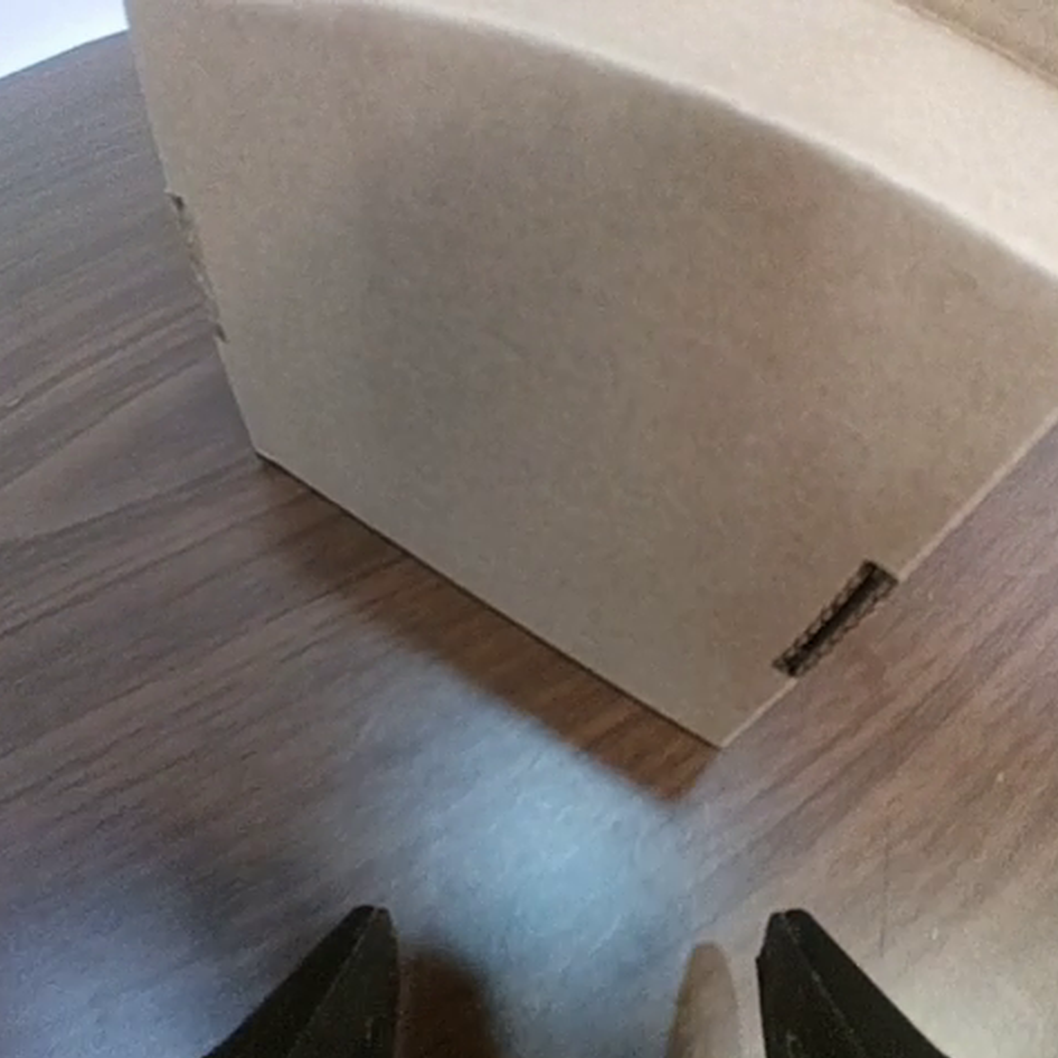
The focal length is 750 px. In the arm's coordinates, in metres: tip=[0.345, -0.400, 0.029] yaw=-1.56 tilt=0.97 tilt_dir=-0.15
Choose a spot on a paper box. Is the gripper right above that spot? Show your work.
Paper box: at (620, 381)
Spot straight below the gripper: (558, 950)
Gap right in the picture: about -0.008 m (as if seen from straight overhead; perspective puts the point's pixel right of the landing spot)
Gap up in the picture: about 0.050 m
Picture right, in the arm's axes = (cos(yaw), sin(yaw)) = (cos(-1.56), sin(-1.56)) = (0.011, -1.000)
Picture up, in the arm's axes = (-sin(yaw), cos(yaw)) = (1.000, 0.011)
Move = gap right * picture right + gap up * picture up = -0.008 * (0.011, -1.000) + 0.050 * (1.000, 0.011) = (0.050, 0.009) m
Target = tip + move = (0.345, -0.400) + (0.050, 0.009) = (0.395, -0.391) m
Length of the move = sqrt(0.050^2 + 0.009^2) = 0.051 m
Lined up (within 0.02 m)? 0.051 >= 0.02, so no
